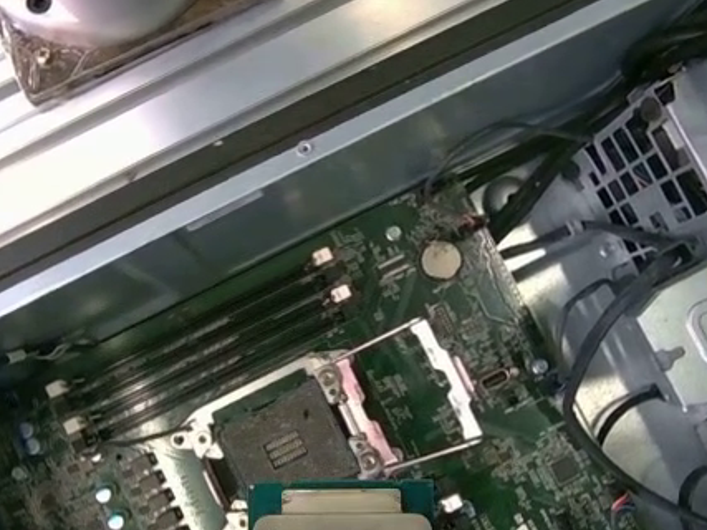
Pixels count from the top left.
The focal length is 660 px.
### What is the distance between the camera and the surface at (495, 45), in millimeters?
The depth is 205 millimeters.

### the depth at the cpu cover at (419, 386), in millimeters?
Looks like 335 millimeters.

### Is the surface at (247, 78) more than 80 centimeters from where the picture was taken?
no

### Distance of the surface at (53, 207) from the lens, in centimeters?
It's 36.0 centimeters away.

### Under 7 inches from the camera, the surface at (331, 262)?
no

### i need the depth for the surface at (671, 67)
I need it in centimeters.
About 28.9 centimeters from the camera.

